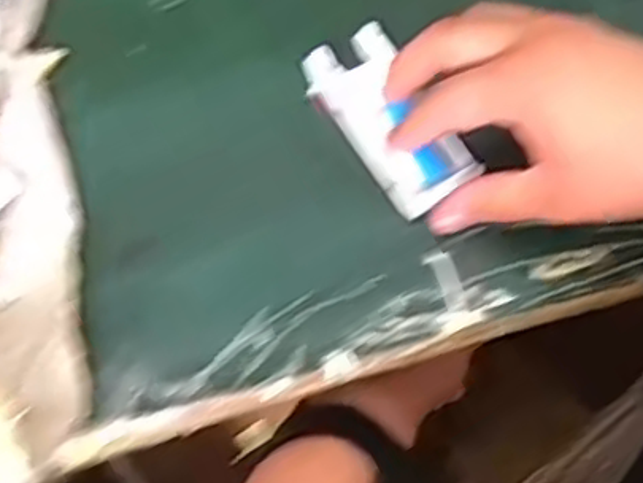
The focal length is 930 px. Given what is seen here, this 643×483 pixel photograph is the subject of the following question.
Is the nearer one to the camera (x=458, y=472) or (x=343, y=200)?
(x=343, y=200)

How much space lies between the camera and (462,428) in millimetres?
1081

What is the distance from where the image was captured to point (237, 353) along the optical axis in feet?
1.406

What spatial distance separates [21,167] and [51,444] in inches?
5.80

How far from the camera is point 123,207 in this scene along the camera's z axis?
46.2 cm

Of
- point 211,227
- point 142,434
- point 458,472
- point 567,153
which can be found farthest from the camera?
point 458,472

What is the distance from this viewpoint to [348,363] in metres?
0.424

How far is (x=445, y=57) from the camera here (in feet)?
1.366

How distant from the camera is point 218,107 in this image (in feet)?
1.608

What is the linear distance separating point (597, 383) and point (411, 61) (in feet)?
2.441

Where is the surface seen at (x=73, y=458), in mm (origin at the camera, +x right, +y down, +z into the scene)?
(-101, 89, 416)

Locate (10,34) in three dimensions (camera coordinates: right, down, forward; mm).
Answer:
(-151, -103, 477)

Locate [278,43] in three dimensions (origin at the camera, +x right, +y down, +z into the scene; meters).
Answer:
(-0.022, -0.107, 0.500)

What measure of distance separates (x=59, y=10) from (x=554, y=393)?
2.526ft

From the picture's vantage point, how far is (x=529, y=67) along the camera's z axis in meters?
0.373

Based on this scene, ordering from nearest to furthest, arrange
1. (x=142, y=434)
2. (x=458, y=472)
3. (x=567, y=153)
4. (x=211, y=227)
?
(x=567, y=153)
(x=142, y=434)
(x=211, y=227)
(x=458, y=472)

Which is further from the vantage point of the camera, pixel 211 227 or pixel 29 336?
pixel 211 227

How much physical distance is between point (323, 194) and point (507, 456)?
703 millimetres

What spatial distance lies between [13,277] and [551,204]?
23.8cm

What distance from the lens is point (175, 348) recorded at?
43.3cm

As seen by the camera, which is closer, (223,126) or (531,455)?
(223,126)

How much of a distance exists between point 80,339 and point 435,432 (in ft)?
2.350

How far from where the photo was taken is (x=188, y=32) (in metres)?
0.505
